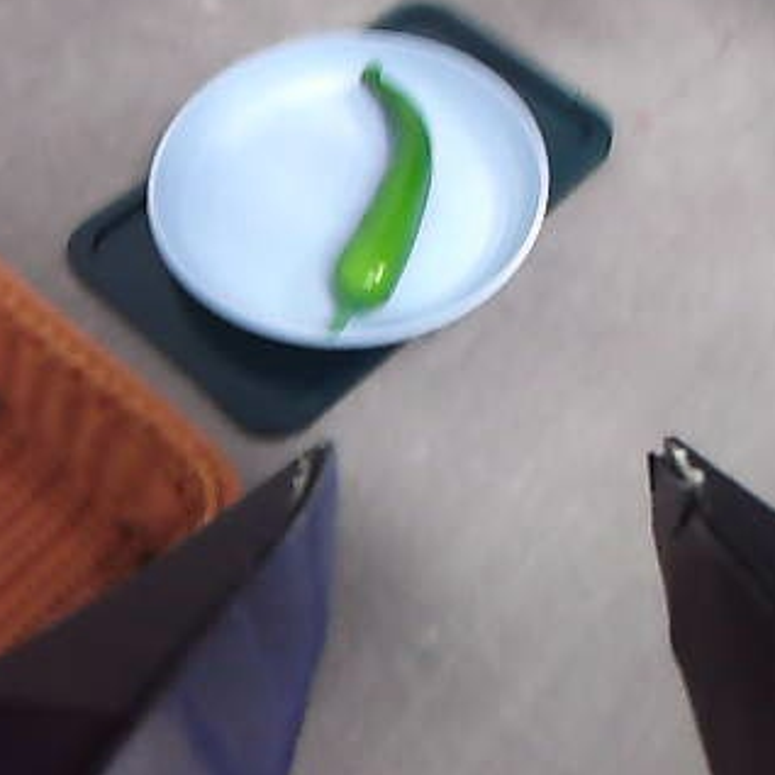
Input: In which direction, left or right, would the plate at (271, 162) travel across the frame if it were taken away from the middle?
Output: left
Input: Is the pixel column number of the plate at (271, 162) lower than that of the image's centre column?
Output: yes
